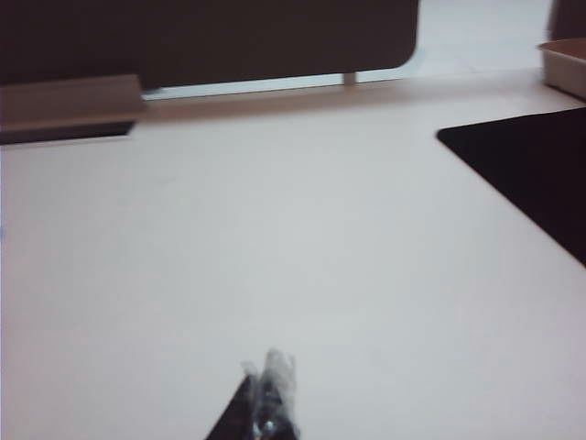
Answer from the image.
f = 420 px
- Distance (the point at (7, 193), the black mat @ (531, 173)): 553 mm
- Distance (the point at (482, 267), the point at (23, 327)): 333 mm
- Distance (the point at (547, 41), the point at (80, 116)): 731 mm
